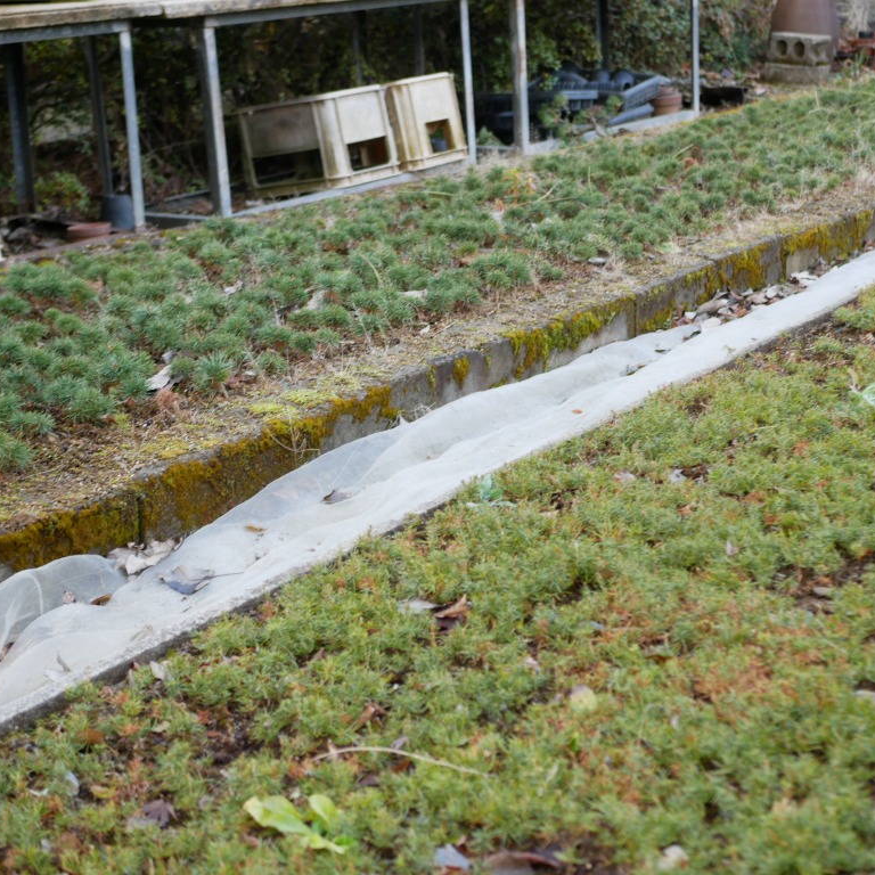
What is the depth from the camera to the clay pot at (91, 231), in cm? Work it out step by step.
Edge pixels: (66, 233), (111, 226)
Actual size parallel to the image plane: about 29.8 cm
Size in the image = sqrt((111 - 66)^2 + (233 - 226)^2) = 46 px
Focal length: about 1200 px
Depth = focal length * actual size / size in the image = 1200 * 29.8 / 46 = 777.4 cm
